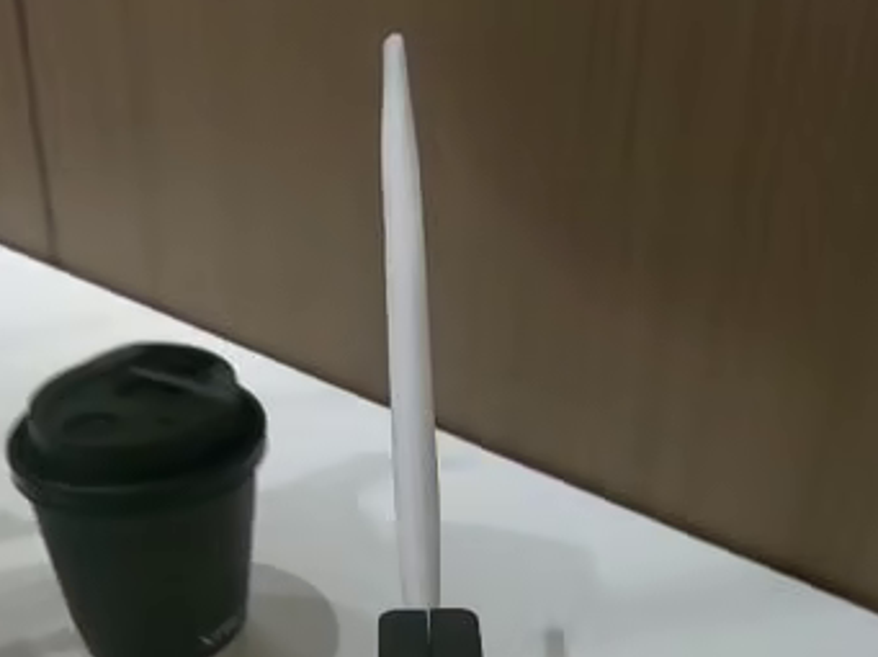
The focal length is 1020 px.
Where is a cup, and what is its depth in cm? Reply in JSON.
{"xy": [148, 529], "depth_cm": 31.8}
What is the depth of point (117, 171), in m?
0.656
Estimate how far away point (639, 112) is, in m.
0.401
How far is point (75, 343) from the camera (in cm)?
63.2
